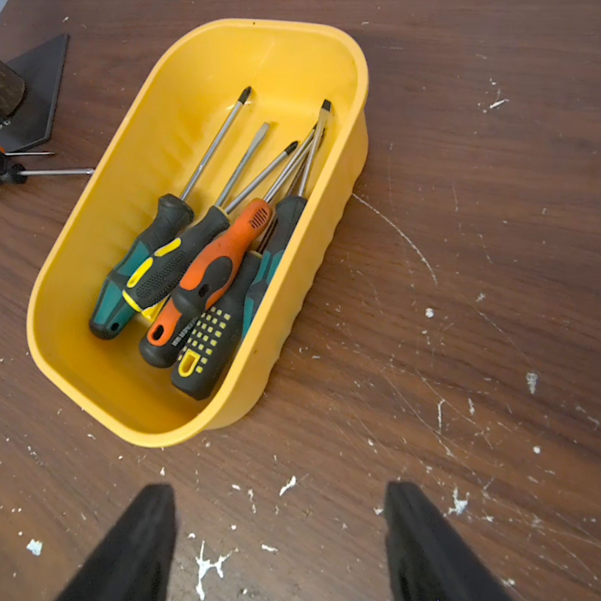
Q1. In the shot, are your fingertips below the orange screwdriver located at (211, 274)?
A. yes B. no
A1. A

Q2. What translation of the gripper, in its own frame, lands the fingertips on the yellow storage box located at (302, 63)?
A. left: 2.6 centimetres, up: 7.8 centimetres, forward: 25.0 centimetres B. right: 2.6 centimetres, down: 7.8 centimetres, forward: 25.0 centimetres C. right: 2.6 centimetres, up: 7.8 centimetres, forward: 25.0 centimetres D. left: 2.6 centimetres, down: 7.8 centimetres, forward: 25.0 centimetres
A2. C

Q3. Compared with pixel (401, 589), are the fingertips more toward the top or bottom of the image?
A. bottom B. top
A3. B

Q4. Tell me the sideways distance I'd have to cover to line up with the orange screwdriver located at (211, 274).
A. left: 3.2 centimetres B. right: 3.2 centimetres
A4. A

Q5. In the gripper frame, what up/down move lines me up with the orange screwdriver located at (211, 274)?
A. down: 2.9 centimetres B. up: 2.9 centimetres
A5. A

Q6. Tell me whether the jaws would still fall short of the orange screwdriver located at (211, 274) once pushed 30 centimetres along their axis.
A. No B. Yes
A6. A

